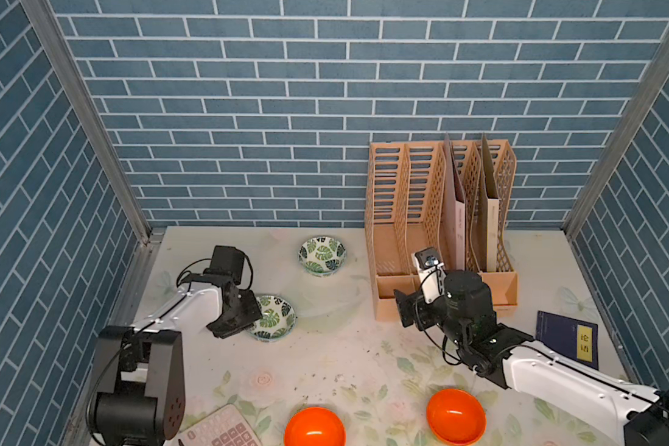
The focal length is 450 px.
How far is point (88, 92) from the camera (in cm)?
95.5
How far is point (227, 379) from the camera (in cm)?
95.3
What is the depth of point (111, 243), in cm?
111.1
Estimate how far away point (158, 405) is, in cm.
50.2
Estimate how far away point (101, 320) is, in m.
1.06
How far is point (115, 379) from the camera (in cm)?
51.0
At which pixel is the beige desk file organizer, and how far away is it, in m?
(423, 197), 1.167 m
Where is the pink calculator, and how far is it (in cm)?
(215, 444), 84.7 cm
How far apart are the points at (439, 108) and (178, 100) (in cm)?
57.0
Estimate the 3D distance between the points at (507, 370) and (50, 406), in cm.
84.4
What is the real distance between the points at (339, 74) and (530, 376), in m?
0.69
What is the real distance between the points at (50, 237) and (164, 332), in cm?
50.7
